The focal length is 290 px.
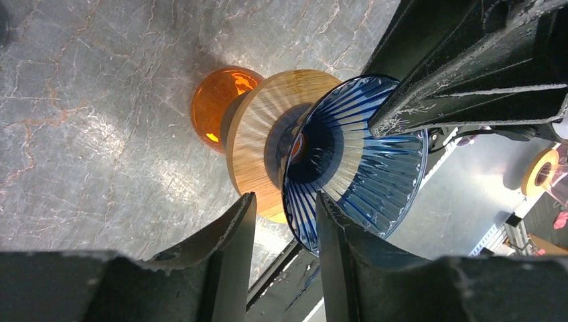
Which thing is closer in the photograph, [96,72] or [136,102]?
[96,72]

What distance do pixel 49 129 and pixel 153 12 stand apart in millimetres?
130

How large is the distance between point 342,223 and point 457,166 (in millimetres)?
530

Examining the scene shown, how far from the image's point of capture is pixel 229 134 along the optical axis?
0.165m

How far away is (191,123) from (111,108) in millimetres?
69

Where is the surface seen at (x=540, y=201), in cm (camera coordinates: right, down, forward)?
(73.0, 11.6, 83.1)

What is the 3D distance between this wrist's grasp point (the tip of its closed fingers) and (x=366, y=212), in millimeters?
62

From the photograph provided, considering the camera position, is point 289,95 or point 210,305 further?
point 289,95

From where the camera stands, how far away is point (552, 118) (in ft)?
0.400

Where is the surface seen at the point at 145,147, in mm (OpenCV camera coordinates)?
(-136, -14, 275)

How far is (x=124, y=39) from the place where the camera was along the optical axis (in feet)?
0.779

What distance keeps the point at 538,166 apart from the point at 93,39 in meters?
0.841

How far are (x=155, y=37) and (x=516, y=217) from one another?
2.892 feet

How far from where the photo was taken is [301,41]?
31.1 cm

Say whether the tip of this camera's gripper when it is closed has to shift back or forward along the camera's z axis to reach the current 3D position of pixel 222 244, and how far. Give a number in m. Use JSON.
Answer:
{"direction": "back", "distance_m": 0.067}

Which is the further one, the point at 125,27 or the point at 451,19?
the point at 125,27

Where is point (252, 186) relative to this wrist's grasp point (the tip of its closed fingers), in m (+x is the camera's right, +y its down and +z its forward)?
(-0.020, -0.004, 0.028)

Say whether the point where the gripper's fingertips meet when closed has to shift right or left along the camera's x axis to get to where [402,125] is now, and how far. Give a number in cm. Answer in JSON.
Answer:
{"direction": "right", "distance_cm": 5.9}

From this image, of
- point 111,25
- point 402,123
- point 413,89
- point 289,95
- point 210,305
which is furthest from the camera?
point 111,25

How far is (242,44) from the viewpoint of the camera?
0.283m

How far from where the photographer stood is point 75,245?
27.6 cm

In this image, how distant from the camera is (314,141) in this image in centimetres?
20.3

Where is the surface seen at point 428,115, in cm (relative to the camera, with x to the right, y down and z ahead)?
(6.8, -2.2, 14.0)

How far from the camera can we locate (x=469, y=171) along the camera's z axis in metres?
0.565

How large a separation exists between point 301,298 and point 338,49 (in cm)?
37.1

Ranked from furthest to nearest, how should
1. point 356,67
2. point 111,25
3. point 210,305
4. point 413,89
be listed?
point 356,67 → point 111,25 → point 413,89 → point 210,305

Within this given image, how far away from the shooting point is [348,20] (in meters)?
0.329
